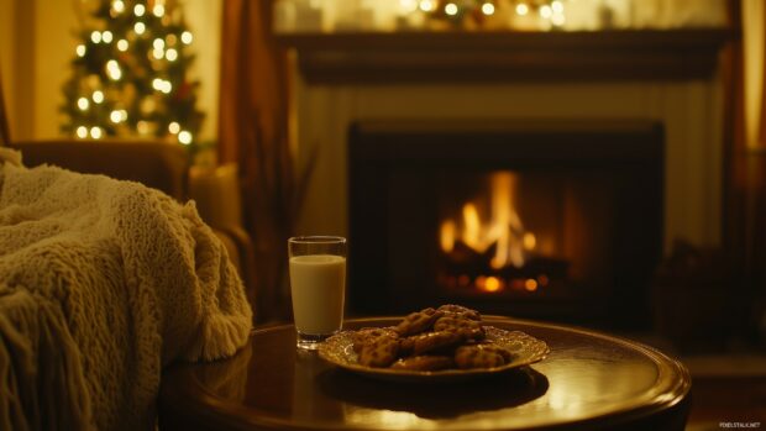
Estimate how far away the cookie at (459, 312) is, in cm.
107.9
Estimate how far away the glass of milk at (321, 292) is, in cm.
113.1
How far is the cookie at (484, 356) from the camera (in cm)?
92.0
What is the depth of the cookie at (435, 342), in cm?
94.7
